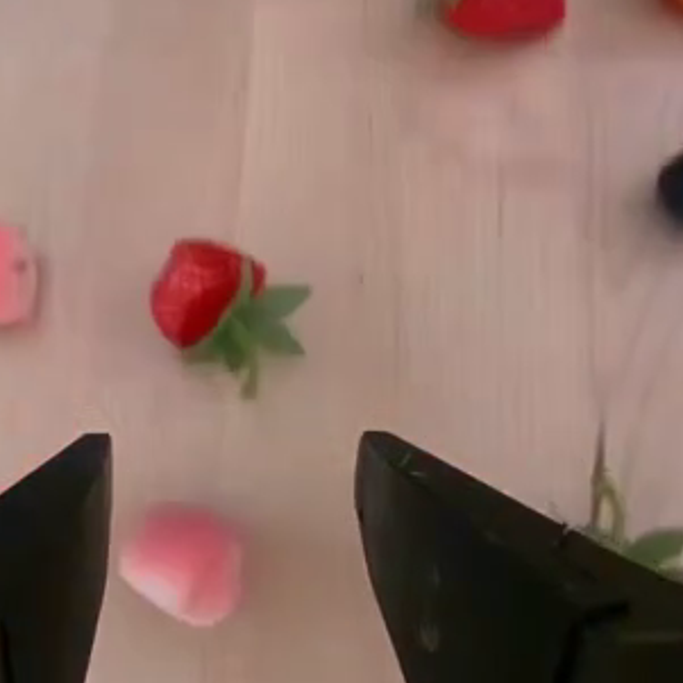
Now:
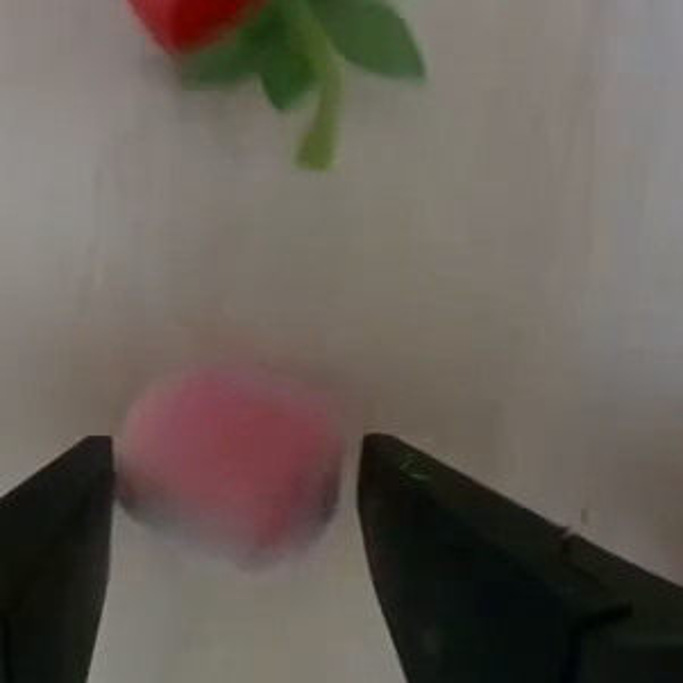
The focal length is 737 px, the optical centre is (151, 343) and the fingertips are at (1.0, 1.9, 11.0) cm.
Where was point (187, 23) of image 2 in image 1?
[186, 336]
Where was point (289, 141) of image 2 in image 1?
[236, 387]
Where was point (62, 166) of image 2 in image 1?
[120, 409]
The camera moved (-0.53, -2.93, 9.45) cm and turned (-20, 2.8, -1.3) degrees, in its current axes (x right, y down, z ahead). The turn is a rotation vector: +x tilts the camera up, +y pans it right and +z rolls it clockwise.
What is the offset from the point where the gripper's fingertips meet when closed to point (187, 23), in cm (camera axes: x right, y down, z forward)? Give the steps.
In image 1: (186, 336)
Lens distortion: too large to triangulate
Depth ≈ 9.0 cm
Right of the camera = (x - centre x) × depth / focal length = (187 - 151) × 9.0 / 737 = 0.4 cm
Down from the camera = (y - centre y) × depth / focal length = (23 - 343) × 9.0 / 737 = -3.9 cm
From the fingertips = (right, down, depth) - fingertips = (0.4, -3.9, 9.0) - (1.0, 1.9, 11.0) = (-0.6, -5.8, -2.0) cm
Between the fingers? no
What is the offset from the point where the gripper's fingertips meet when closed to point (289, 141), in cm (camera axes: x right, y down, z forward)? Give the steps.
In image 1: (236, 387)
Lens distortion: small
Without the rotation = (236, 387) rotated by (20, -2.8, 1.3) degrees = (204, 126)
Disparity in x = 204 - 289 = -85 px
Pixels from centre = 204 - 151 = 53 px
Depth = (focal length × move right - pixels from centre × move ahead) / disparity = (737 × (-0.53) - 53 × 9.45) / (-85) = (-390.61 - 500.85) / (-85) = -891.46 / (-85) = 10.5 cm
Right of the camera = (x - centre x) × depth / focal length = (289 - 151) × 10.5 / 737 = 2.0 cm
Down from the camera = (y - centre y) × depth / focal length = (141 - 343) × 10.5 / 737 = -2.9 cm
From the fingertips = (right, down, depth) - fingertips = (2.0, -2.9, 10.5) - (1.0, 1.9, 11.0) = (1.0, -4.8, -0.5) cm
Between the fingers? no
